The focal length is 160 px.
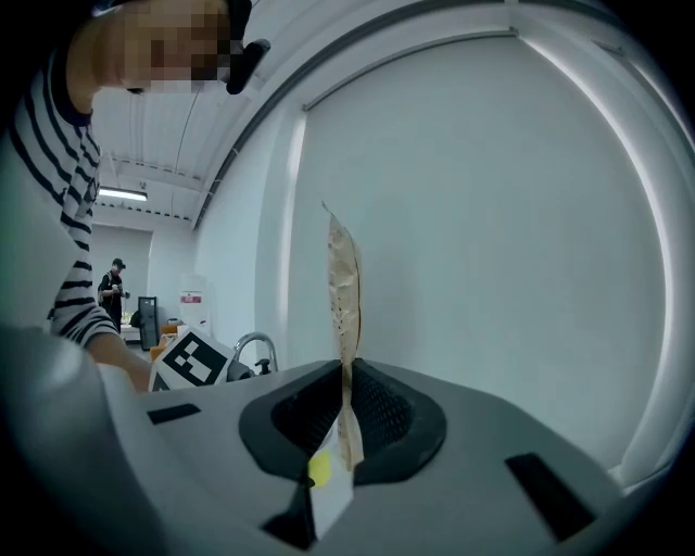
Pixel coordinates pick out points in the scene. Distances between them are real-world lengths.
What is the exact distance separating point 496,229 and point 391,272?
0.319 metres

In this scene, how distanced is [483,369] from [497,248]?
316mm

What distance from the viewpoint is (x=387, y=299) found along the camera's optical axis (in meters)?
0.491

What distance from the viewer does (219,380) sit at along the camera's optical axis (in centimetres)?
12.6

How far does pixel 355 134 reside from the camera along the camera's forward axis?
62.6 centimetres

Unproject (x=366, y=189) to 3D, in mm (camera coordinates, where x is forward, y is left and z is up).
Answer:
(567, -68, 325)

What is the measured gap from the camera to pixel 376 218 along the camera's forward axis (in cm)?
53.6

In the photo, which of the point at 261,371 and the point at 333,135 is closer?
the point at 261,371

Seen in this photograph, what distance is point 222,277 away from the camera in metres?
1.008

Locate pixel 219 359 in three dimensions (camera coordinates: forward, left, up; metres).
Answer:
(0.143, 0.143, -0.093)

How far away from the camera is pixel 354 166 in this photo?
0.610 metres

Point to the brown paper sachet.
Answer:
(342, 294)

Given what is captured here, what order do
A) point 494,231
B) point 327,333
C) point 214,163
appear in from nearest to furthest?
point 494,231
point 327,333
point 214,163

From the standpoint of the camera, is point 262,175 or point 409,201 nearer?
point 409,201

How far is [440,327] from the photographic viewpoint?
0.397 m

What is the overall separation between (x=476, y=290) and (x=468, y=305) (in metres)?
0.044

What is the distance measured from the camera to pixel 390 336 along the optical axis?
1.551ft

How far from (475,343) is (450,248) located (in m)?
0.262
